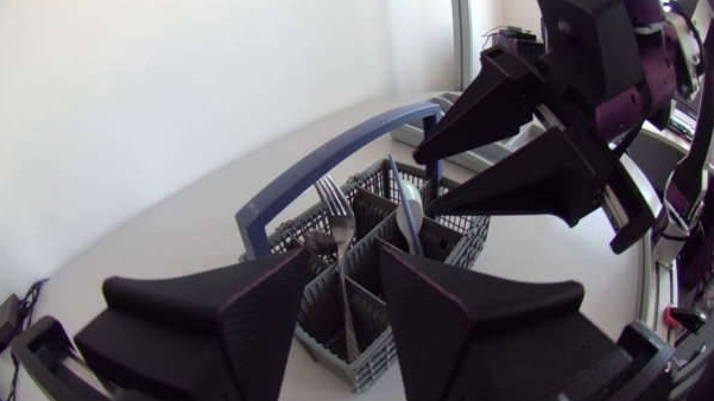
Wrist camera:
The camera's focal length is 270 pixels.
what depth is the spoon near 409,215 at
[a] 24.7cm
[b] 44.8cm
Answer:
a
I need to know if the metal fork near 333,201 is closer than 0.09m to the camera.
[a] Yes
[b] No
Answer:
b
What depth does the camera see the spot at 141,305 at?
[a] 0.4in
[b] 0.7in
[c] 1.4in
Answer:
c
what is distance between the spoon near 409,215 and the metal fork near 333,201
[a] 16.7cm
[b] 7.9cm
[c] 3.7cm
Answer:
b
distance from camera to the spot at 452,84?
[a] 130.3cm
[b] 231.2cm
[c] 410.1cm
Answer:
a
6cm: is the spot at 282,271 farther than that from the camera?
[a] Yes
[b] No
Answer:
a
